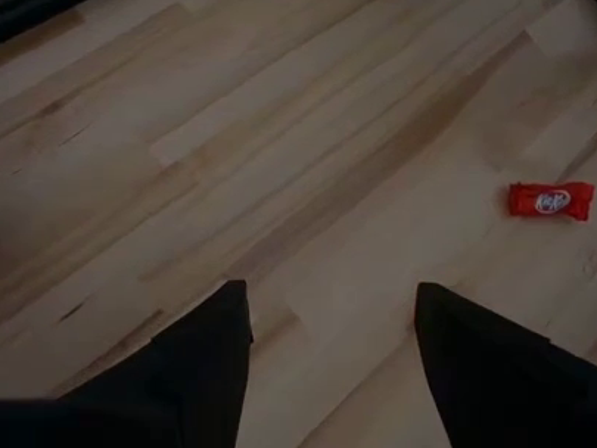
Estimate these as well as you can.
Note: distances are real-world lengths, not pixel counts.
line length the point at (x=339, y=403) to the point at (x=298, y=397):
0.034m.
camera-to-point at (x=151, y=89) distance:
0.390m.
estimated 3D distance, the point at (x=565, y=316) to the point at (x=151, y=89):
0.426m.
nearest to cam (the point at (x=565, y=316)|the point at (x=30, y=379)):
The point at (x=30, y=379).
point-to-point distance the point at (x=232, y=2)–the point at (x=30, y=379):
0.347m.
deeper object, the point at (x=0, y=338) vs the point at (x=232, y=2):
The point at (x=232, y=2).
